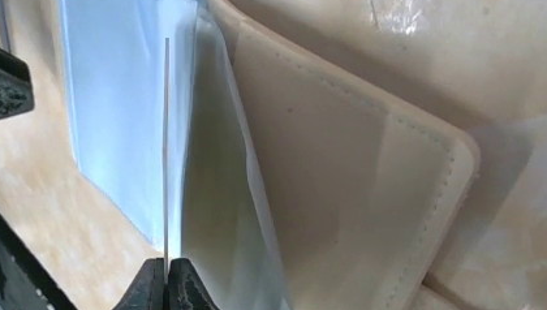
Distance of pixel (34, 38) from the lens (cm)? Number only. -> 23.8
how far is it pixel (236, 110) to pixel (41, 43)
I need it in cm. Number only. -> 13.7
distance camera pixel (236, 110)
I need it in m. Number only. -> 0.139
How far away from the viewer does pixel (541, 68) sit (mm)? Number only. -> 97
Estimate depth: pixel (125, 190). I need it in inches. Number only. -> 8.0
